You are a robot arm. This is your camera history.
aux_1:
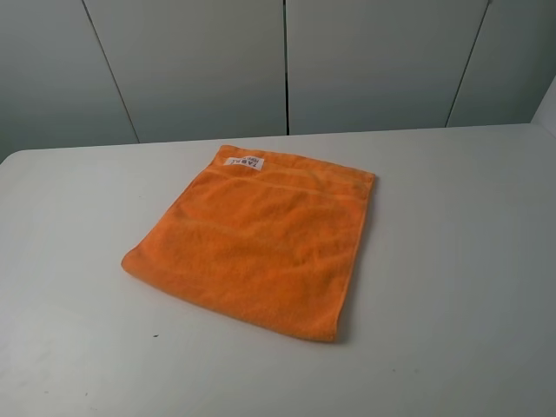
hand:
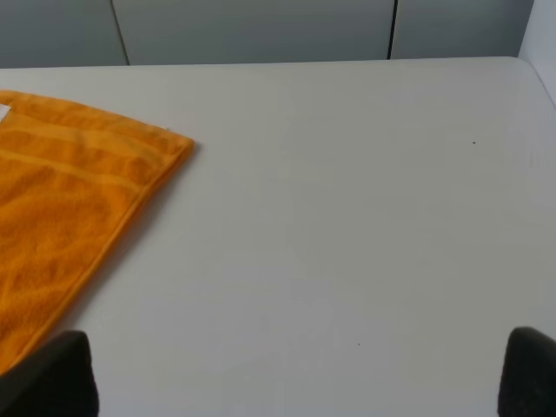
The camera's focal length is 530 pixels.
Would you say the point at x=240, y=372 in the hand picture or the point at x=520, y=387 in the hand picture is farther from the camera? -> the point at x=240, y=372 in the hand picture
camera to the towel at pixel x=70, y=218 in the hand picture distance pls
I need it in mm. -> about 474 millimeters
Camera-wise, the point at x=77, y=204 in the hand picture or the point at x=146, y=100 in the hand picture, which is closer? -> the point at x=77, y=204 in the hand picture
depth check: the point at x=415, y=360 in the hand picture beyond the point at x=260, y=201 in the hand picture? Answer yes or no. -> no
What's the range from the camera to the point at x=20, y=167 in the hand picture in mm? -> about 513 millimeters
